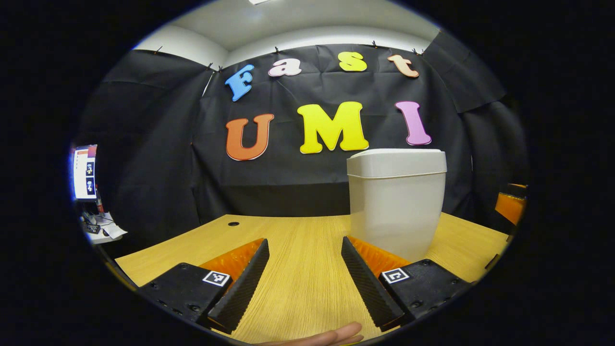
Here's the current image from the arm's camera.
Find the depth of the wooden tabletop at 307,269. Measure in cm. 28 cm
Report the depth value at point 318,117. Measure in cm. 70 cm
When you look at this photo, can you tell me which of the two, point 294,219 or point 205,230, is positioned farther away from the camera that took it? Point 294,219
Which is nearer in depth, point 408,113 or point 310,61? Point 408,113
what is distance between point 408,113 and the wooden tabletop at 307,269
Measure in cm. 87 cm
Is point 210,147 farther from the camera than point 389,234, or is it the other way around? Point 210,147
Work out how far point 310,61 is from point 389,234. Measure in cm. 110 cm
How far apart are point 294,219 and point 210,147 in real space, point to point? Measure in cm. 64 cm
